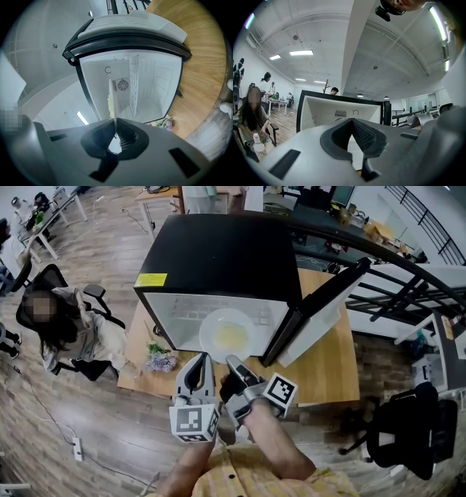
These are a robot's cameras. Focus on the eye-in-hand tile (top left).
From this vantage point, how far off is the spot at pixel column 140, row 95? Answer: 0.426 m
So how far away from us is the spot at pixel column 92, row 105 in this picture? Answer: 0.224 m
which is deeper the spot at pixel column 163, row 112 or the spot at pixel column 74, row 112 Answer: The spot at pixel column 74, row 112
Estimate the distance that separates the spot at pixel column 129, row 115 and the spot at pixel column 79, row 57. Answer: 0.407 m
